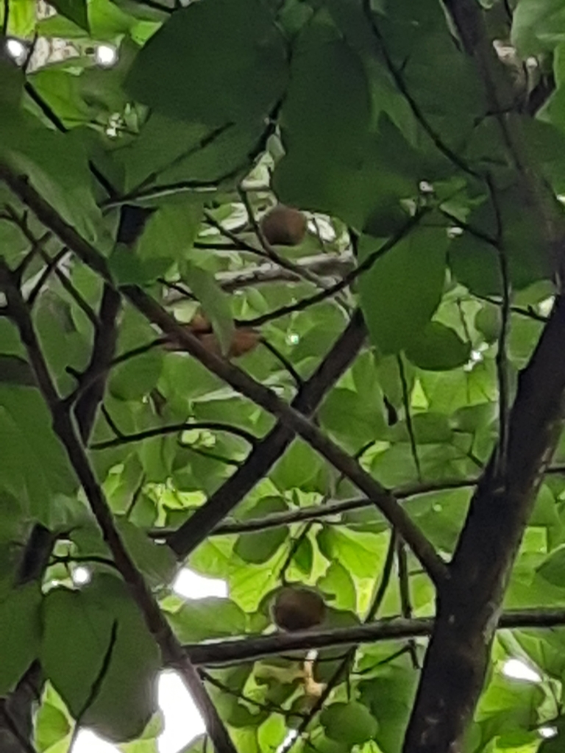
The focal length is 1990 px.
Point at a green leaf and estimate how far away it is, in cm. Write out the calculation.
Position in the image: (88, 651)
Endpoints: (77, 591), (130, 737)
Apparent span = √((130 − 77)² + (737 − 591)²) = 155 px
Actual span ≈ 10.3 cm
Distance = focal length × actual span / apparent span = 1990 × 10.3 / 155 = 132.2 cm
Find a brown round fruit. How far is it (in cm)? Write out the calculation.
Position in the image: (297, 608)
Endpoints: (273, 609), (324, 607)
Apparent span = √((324 − 273)² + (609 − 607)²) = 51 px
Actual span ≈ 4.9 cm
Distance = focal length × actual span / apparent span = 1990 × 4.9 / 51 = 191.2 cm
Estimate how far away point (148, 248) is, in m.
1.40
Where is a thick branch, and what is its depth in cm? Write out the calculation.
Position in the image: (269, 445)
Endpoints: (179, 556), (364, 325)
Apparent span = √((364 − 179)² + (556 − 325)²) = 296 px
Actual span ≈ 25.8 cm
Distance = focal length × actual span / apparent span = 1990 × 25.8 / 296 = 173.5 cm
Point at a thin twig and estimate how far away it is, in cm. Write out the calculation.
Position in the image: (344, 279)
Endpoints: (248, 326), (429, 210)
Apparent span = √((429 − 248)² + (326 − 210)²) = 215 px
Actual span ≈ 15.6 cm
Distance = focal length × actual span / apparent span = 1990 × 15.6 / 215 = 144.4 cm
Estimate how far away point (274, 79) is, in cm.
125.3
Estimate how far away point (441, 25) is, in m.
1.28
